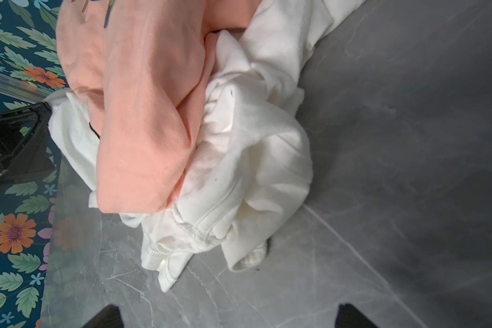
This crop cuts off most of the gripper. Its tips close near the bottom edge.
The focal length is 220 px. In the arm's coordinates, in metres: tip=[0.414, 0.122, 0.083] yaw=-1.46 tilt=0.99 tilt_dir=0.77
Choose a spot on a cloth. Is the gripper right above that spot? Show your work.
Cloth: pixel (137, 63)
Going straight down, the gripper lands at: (294, 293)
Gap right in the picture ~ -0.039 m
Gap up in the picture ~ 0.123 m
Picture right, in the arm's axes = (cos(yaw), sin(yaw)) = (cos(-1.46), sin(-1.46)) = (0.111, -0.994)
Picture up, in the arm's axes = (-sin(yaw), cos(yaw)) = (0.994, 0.111)
Move = gap right * picture right + gap up * picture up = -0.039 * (0.111, -0.994) + 0.123 * (0.994, 0.111) = (0.118, 0.052) m
Target = tip + move = (0.414, 0.122) + (0.118, 0.052) = (0.532, 0.174) m
Distance to move = sqrt(0.118**2 + 0.052**2) = 0.129 m
Lined up (within 0.02 m)? 0.129 >= 0.02, so no
